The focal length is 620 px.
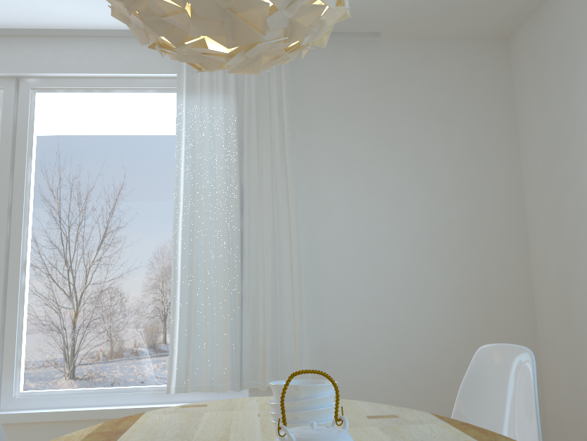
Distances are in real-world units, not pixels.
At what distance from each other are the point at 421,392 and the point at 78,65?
9.13 feet

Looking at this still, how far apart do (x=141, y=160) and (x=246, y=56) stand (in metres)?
2.51

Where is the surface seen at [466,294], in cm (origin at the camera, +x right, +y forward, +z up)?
(103, 369, -44)

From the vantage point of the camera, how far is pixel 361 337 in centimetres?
361

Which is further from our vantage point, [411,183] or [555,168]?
[411,183]

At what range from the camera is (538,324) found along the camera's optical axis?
145 inches

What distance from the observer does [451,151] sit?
3807mm

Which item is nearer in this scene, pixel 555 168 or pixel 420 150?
pixel 555 168

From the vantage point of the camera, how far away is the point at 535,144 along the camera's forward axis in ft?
11.9

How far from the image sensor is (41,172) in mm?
3714

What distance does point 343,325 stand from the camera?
362cm

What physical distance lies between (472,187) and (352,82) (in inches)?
38.6

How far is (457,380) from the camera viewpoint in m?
3.62

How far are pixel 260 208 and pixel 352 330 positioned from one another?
2.88 feet

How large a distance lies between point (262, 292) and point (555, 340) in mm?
1655

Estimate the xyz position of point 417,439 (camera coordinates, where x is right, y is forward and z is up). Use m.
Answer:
(0.30, 1.52, -0.52)

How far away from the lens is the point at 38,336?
3583 mm

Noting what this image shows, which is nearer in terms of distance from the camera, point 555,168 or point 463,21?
point 555,168

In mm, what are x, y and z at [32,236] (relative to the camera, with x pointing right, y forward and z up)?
(-1514, 3659, -90)

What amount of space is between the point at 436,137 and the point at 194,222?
5.11 feet

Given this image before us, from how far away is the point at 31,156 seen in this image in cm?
371
